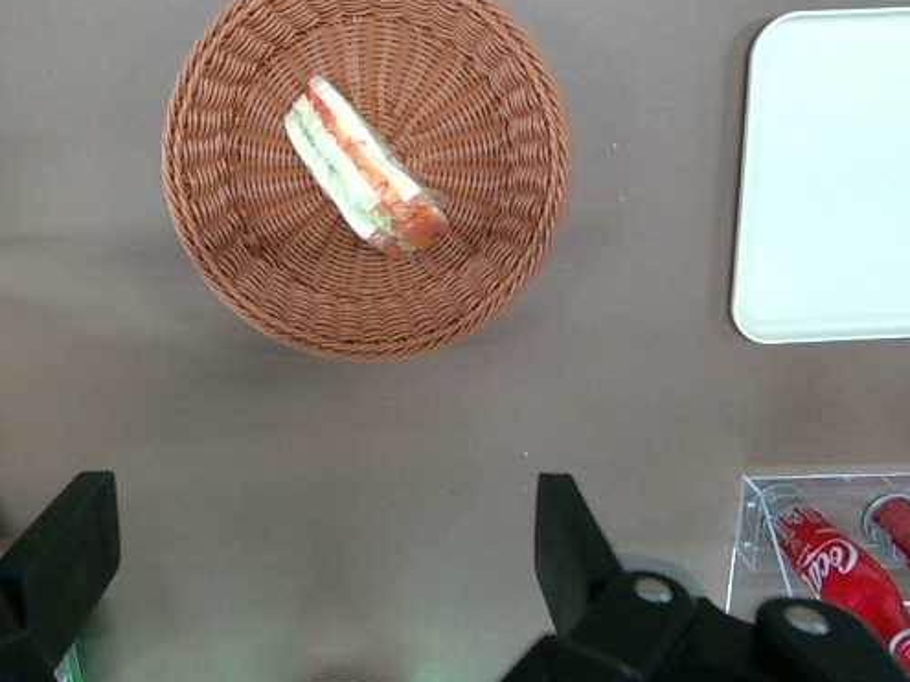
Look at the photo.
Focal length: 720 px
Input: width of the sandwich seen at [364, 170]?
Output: About 50 mm, judging by the image.
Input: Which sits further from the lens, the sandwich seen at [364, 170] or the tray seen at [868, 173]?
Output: the tray
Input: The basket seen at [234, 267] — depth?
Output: About 548 mm from the camera.
